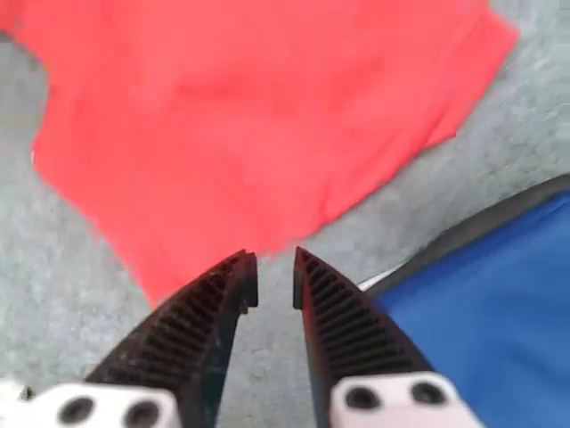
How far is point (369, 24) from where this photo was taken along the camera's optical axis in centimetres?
18.5

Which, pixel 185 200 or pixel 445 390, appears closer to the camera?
pixel 445 390

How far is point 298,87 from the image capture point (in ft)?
0.64

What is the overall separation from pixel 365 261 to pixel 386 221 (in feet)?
0.09

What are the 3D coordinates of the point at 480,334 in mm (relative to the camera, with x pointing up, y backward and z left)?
(-58, -188, -93)

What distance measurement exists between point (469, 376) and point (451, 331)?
2.8 cm

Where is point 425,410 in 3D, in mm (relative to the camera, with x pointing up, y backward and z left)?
(-35, -71, -25)

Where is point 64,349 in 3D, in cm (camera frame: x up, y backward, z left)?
(-8.5, -24.6, 13.1)

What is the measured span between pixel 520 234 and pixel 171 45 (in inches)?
6.96

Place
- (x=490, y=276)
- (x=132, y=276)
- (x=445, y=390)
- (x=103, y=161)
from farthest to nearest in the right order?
(x=132, y=276), (x=103, y=161), (x=490, y=276), (x=445, y=390)

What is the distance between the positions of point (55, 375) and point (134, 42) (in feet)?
0.68

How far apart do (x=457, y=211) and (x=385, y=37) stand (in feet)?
0.33

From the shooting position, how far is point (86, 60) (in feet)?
0.61

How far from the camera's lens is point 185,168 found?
0.678 ft

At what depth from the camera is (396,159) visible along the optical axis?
0.21 meters

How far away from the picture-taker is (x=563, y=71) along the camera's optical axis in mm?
199

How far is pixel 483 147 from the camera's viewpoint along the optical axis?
21.1 centimetres

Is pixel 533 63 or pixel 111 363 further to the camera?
pixel 533 63

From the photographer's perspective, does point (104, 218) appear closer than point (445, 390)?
No

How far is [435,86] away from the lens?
0.20 m

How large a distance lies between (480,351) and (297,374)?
11.8 cm

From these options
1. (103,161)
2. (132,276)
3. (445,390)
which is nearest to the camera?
(445,390)

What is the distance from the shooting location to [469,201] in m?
0.22
